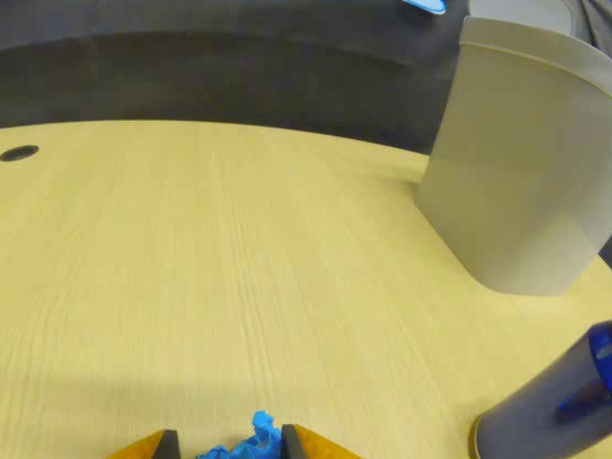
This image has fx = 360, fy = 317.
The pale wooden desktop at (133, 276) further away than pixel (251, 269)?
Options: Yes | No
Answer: No
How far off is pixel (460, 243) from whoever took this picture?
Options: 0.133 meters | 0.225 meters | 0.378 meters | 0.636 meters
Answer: 0.378 meters
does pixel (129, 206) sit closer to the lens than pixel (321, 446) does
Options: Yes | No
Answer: No
